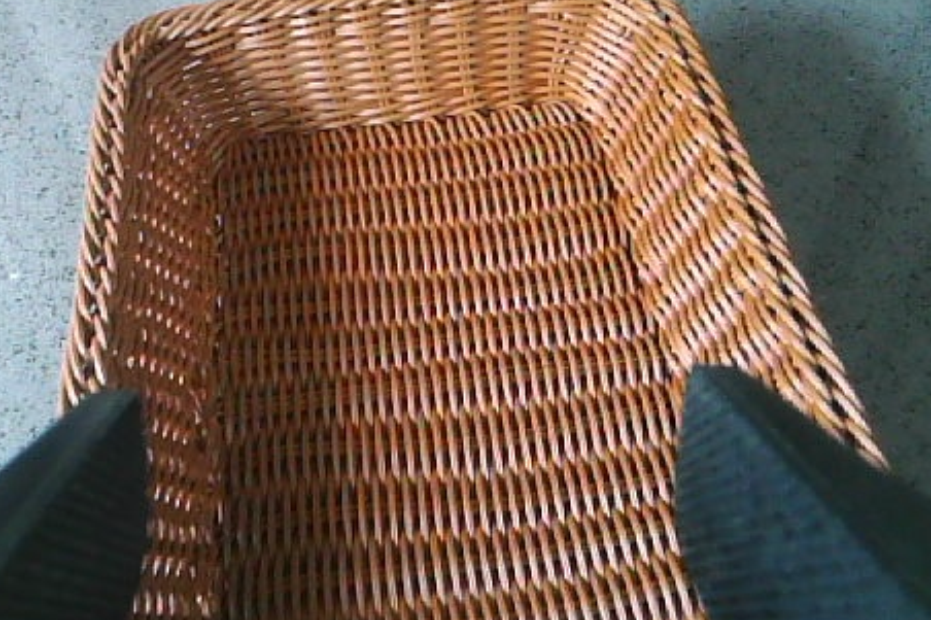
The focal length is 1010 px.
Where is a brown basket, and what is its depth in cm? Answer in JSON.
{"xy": [425, 231], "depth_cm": 42.6}
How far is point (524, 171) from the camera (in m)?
0.44
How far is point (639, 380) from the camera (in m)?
0.38
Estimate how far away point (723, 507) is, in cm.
10.3
